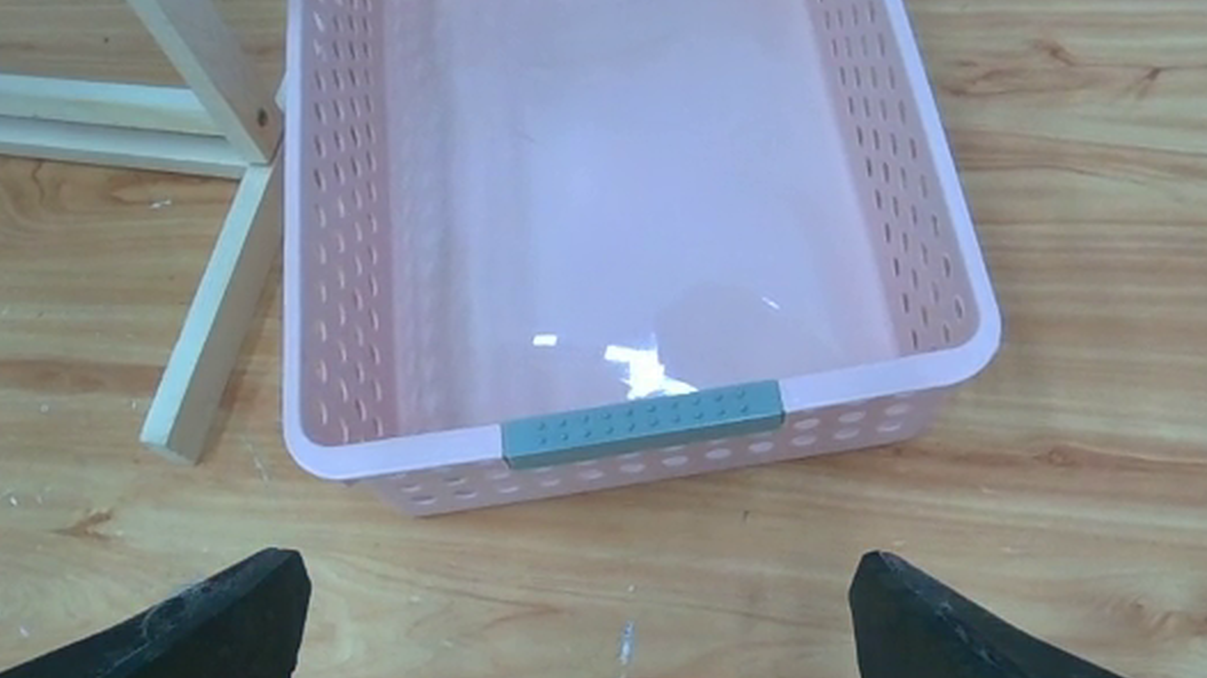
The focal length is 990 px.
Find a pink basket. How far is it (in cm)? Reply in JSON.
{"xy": [642, 280], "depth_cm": 38.7}
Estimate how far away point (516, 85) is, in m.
0.432
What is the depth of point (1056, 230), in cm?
37.7
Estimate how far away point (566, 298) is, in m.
0.388
